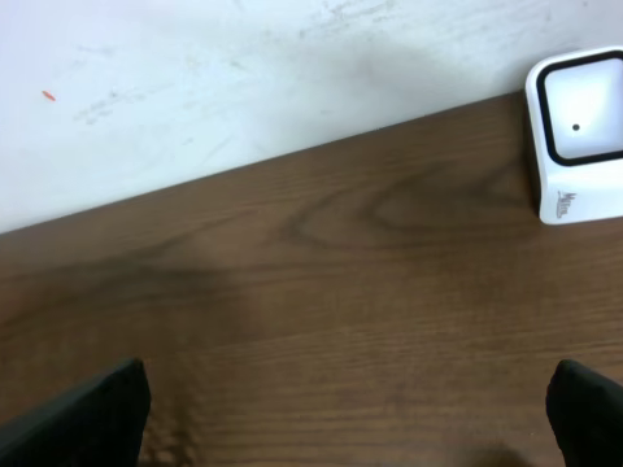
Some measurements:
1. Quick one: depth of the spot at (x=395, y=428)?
13.5 inches
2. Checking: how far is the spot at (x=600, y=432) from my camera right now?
2.9 inches
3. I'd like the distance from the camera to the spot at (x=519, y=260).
14.1 inches
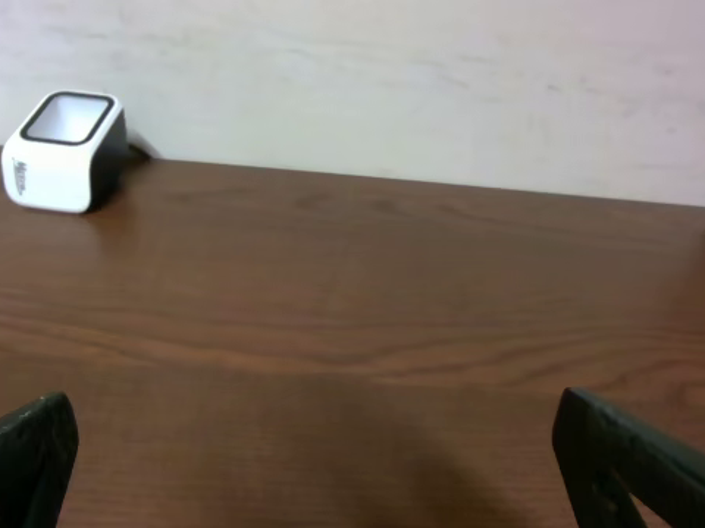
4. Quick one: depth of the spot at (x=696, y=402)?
13.9 inches
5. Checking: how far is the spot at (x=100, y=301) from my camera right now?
13.6 inches
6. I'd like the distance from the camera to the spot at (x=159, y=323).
13.2 inches
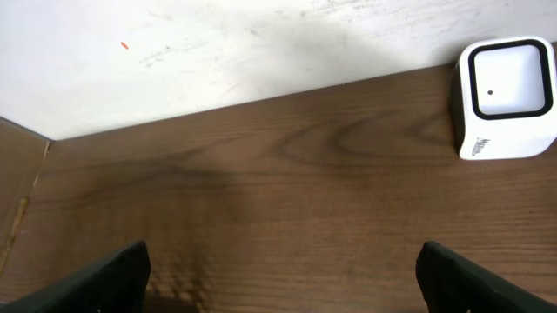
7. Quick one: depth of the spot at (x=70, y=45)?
15.0 inches
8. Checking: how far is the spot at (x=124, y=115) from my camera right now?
20.9 inches
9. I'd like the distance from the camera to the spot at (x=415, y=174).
14.5 inches
